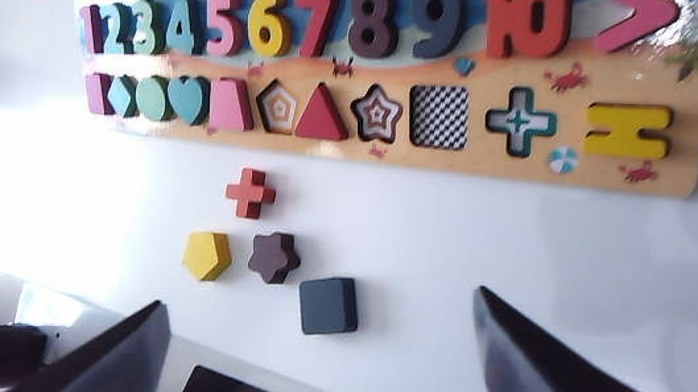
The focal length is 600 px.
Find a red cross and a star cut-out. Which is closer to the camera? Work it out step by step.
Red cross: at (251, 193), depth: about 38.4 cm
Star cut-out: at (378, 112), depth: about 33.9 cm
Comparison: 33.9 < 38.4
Answer: star cut-out
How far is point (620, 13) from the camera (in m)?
0.260
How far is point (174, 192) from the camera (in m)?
0.437
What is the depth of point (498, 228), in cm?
30.6
